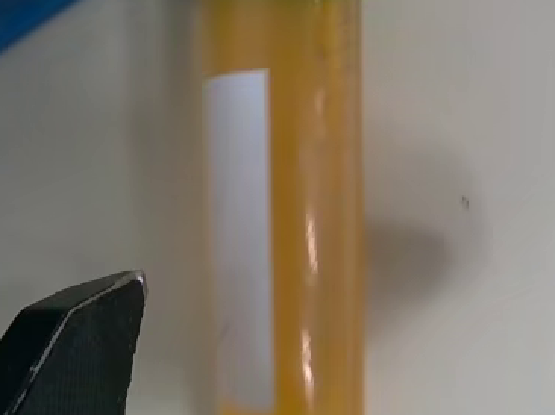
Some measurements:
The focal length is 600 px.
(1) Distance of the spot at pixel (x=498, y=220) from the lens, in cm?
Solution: 12.2 cm.
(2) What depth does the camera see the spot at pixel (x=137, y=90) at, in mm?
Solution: 127 mm.
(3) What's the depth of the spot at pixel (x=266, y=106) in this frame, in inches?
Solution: 4.0 in.
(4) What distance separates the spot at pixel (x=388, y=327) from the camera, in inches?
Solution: 4.8 in.
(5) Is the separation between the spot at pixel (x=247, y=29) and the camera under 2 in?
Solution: Nope.
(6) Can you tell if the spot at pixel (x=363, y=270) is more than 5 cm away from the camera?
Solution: Yep.
